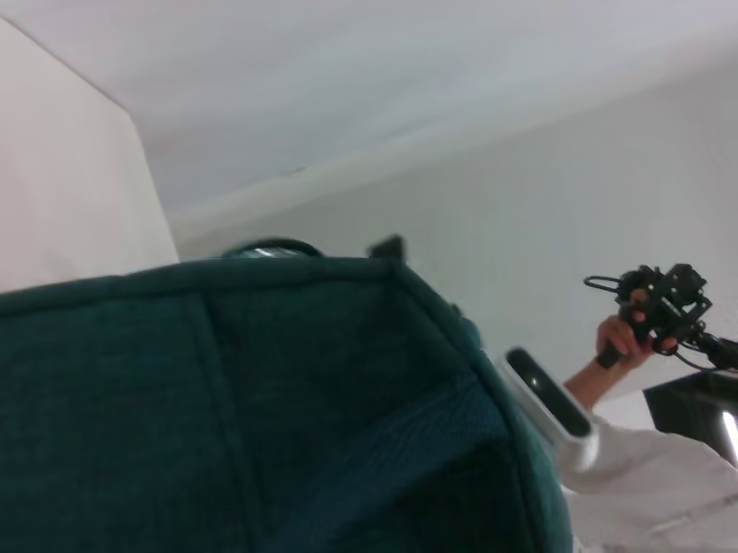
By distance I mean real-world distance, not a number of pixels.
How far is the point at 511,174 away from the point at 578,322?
0.342 metres

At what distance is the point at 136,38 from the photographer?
2.039 feet

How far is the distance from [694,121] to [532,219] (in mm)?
381

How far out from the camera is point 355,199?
1.501m

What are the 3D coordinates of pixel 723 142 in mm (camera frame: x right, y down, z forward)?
(742, -283, 1455)

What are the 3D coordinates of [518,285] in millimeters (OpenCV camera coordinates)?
(332, 11, 1490)

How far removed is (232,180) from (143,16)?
1.893ft

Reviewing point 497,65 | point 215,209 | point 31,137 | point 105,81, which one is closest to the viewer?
point 31,137

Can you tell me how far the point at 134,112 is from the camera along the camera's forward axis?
784 mm

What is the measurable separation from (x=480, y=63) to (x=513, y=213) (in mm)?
588

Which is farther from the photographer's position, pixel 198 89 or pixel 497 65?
pixel 497 65

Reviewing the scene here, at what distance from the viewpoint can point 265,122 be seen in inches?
36.68

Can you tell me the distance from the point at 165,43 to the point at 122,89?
0.102 m

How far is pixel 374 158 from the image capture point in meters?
1.314

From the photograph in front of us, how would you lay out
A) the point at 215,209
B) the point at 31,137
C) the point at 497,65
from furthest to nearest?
the point at 215,209, the point at 497,65, the point at 31,137

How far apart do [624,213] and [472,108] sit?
49.9cm

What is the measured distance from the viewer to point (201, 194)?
1.194 meters

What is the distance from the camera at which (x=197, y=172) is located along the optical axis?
106.5 cm

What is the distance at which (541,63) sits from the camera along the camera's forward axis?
102.8 cm

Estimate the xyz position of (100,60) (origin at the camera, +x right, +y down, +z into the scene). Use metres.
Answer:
(-0.238, -0.201, 0.647)

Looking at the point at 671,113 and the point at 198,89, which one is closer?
the point at 198,89

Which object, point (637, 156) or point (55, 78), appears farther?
point (637, 156)

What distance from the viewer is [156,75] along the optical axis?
704 mm
